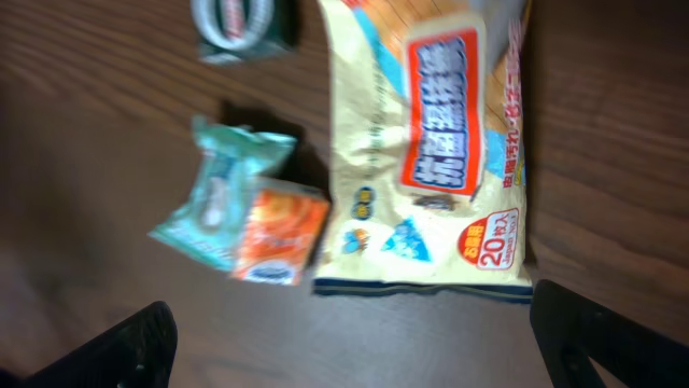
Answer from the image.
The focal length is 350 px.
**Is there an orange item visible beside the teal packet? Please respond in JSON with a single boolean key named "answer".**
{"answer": true}

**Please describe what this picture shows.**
The picture shows a cream-coloured packet with Japanese text, a small teal packet, a small orange item and a partly visible dark green item on a brown wood-grain surface, with black gripper fingers at the lower edges.

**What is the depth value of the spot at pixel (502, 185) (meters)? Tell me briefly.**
The spot at pixel (502, 185) sits about 0.176 m away.

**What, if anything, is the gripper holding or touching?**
The gripper does not appear to be holding anything.

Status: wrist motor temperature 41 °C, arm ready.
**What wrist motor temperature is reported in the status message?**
The reported wrist motor temperature is 41 °C.

